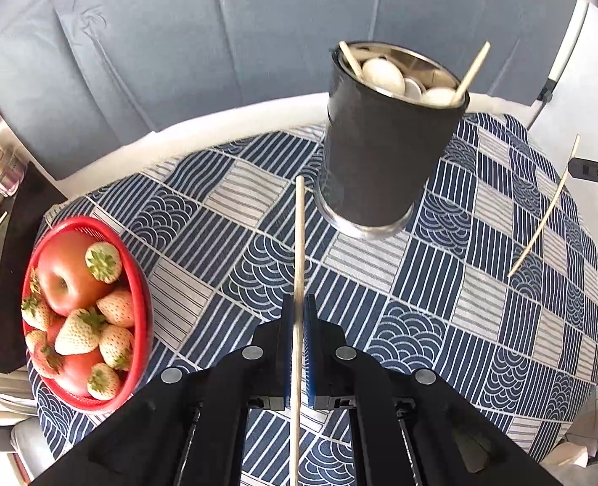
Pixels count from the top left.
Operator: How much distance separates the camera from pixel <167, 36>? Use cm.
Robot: It's 20.5 centimetres away.
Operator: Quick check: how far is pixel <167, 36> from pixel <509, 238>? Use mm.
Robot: Roughly 507 millimetres in a straight line.
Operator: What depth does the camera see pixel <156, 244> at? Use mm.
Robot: 257 millimetres from the camera.
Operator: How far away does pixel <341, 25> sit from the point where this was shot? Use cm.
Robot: Its depth is about 25.0 centimetres.
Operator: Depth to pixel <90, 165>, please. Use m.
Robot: It's about 0.323 metres away.
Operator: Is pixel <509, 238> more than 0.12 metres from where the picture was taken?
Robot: Yes.
